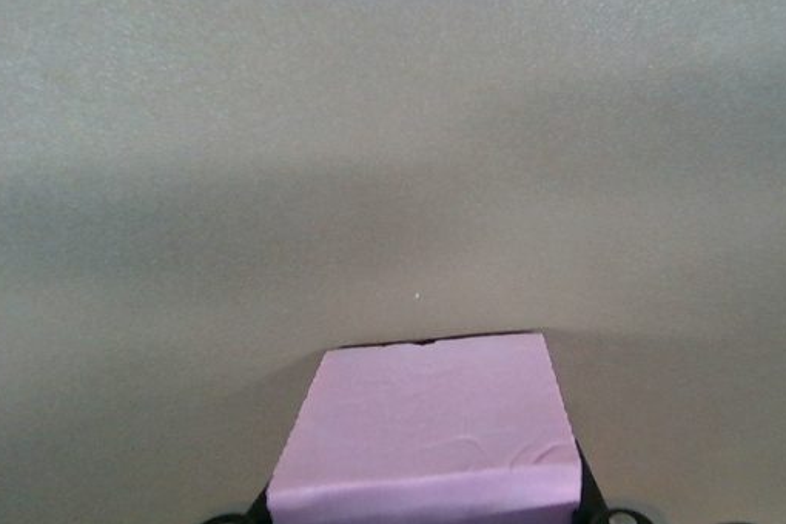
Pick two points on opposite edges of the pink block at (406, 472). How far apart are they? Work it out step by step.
Actual size ~ 5.9 cm
Edges: (275, 472), (580, 472)
Size in pixels = 580 - 275 = 305 px
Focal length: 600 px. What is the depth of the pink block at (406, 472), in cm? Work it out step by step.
Distance = focal length * actual size / size in pixels = 600 * 5.9 / 305 = 11.6 cm
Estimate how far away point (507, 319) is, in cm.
17.4
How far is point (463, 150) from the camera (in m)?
0.161
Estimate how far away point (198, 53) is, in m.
0.151
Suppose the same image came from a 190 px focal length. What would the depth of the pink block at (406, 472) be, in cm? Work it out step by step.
Distance = focal length * actual size / size in pixels = 190 * 5.9 / 305 = 3.7 cm
